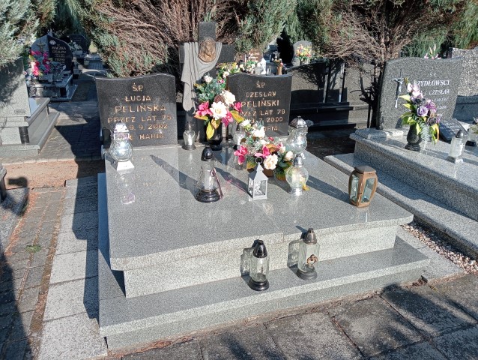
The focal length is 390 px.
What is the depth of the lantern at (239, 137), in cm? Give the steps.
Edge pixels: (241, 123), (233, 148)
True size ≈ 24.4 cm
Size in the image = √((241 - 233)² + (148 - 123)²) = 26 px
Depth = focal length × true size / size in the image = 390 × 24.4 / 26 = 366.0 cm
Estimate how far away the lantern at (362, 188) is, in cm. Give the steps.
Edge pixels: (362, 165), (362, 207)
True size ≈ 27.5 cm
Size in the image = 207 - 165 = 42 px
Depth = focal length × true size / size in the image = 390 × 27.5 / 42 = 255.4 cm
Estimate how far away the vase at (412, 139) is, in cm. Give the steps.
Edge pixels: (414, 125), (410, 150)
True size ≈ 24.8 cm
Size in the image = √((414 - 410)² + (150 - 125)²) = 25 px
Depth = focal length × true size / size in the image = 390 × 24.8 / 25 = 386.9 cm
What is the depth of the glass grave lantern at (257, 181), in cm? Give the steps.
Edge pixels: (258, 162), (256, 200)
True size ≈ 24.5 cm
Size in the image = √((258 - 256)² + (200 - 162)²) = 38 px
Depth = focal length × true size / size in the image = 390 × 24.5 / 38 = 251.4 cm
